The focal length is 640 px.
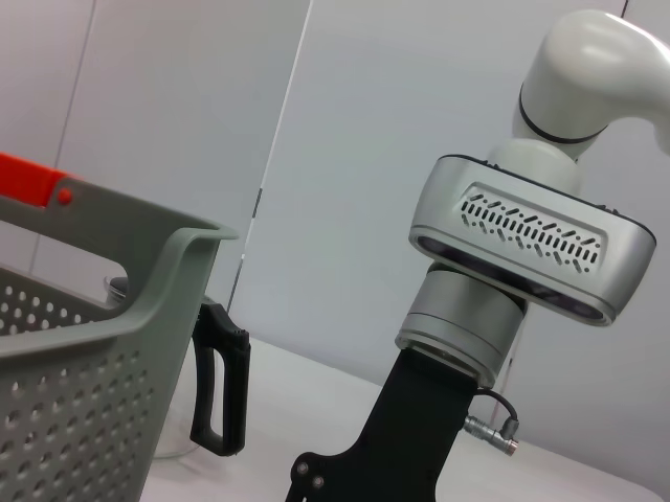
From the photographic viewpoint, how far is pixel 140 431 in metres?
0.28

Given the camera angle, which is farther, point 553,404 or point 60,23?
point 553,404

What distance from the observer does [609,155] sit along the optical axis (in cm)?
77.6

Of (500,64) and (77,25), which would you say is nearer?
(77,25)

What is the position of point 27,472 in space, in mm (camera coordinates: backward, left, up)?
(-214, 100, -72)

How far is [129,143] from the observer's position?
610 mm

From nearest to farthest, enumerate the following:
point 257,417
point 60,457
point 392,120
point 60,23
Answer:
point 60,457 → point 60,23 → point 257,417 → point 392,120

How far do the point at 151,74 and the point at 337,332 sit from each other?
41.7 centimetres

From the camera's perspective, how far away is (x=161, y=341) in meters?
0.27

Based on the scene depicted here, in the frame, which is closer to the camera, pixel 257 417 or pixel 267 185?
pixel 257 417

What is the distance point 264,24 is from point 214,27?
11.1cm

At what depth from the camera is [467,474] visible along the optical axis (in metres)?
0.62

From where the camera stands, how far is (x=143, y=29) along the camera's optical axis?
1.919 ft

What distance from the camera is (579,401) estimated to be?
0.78m

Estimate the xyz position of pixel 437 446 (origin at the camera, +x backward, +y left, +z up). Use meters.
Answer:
(-0.332, -0.056, -0.099)

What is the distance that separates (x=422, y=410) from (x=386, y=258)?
0.52 meters

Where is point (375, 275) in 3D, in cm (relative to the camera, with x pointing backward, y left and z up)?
(-85.2, -6.3, -2.7)

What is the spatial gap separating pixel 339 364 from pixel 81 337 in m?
0.68

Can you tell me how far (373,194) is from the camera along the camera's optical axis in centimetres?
85.2

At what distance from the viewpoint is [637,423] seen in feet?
2.51

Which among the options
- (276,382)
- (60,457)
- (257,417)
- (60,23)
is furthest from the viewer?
(276,382)

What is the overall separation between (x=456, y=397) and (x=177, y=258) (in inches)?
6.63
